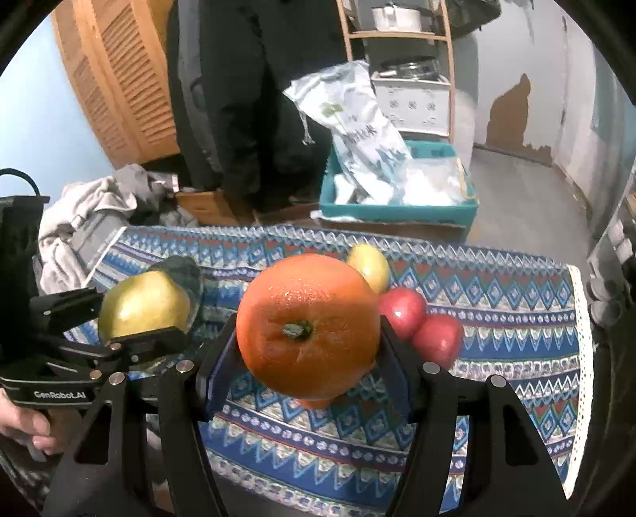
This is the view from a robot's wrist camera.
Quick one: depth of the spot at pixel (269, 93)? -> 50.0cm.
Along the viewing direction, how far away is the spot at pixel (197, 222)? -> 107.7cm.
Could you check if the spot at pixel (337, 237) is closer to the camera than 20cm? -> No.
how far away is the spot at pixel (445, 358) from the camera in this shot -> 22.0cm.
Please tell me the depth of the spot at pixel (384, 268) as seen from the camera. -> 30.0cm.
